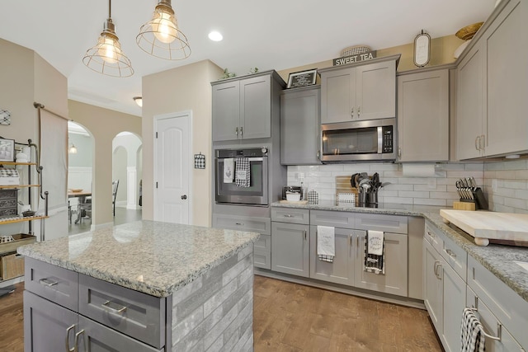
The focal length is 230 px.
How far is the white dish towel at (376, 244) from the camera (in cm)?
229.1
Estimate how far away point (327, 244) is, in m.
2.50
